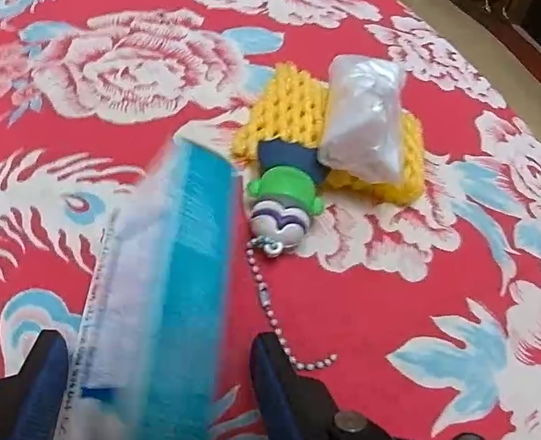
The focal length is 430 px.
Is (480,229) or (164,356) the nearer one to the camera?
(164,356)

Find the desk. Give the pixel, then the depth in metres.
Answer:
(413, 327), 0.153 metres

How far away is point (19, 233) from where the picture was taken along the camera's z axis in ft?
0.450

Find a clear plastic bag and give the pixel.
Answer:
(365, 112)

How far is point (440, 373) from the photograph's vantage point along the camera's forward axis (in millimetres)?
145

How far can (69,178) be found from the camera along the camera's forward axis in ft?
0.513

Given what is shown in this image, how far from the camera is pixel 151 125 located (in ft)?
0.599

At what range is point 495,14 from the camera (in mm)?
2009

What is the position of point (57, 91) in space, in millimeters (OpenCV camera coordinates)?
(-101, -64, 183)

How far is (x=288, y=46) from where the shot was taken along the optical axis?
0.247 m

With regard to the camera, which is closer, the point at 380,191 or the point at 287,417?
the point at 287,417

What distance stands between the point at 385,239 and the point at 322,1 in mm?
216

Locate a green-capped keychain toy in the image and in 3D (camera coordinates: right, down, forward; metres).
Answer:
(285, 199), at (0.005, -0.007, 0.150)

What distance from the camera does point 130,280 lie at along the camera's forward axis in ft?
0.343

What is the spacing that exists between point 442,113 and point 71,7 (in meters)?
0.246

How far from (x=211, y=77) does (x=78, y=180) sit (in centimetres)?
9.2

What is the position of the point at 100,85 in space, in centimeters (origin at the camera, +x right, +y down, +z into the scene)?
(-8.1, -6.8, 19.2)

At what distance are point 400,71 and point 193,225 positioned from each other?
0.444ft

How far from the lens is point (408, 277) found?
16.5cm

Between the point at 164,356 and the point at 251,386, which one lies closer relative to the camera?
the point at 164,356
